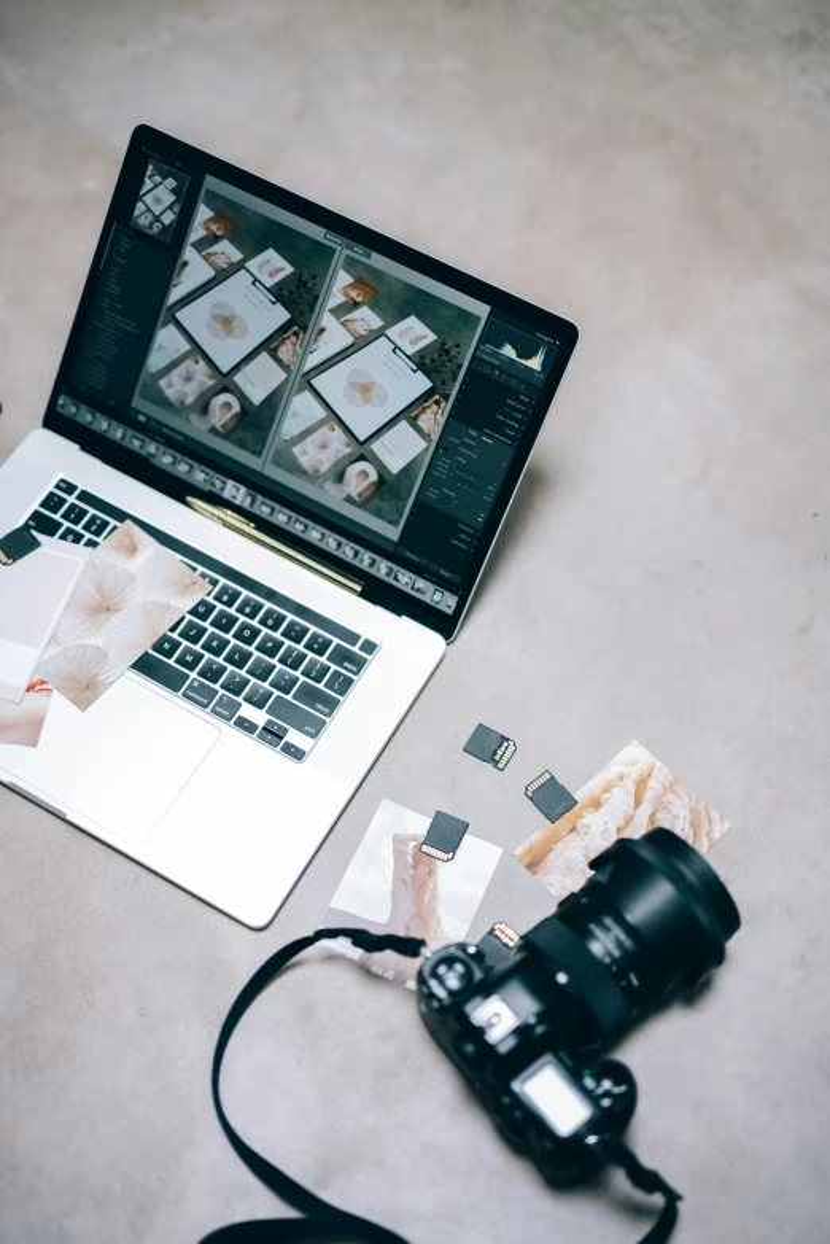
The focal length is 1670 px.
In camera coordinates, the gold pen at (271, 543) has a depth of 1.19 metres.
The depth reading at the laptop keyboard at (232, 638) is 1.16 metres.
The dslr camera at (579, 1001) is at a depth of 1.04 metres.
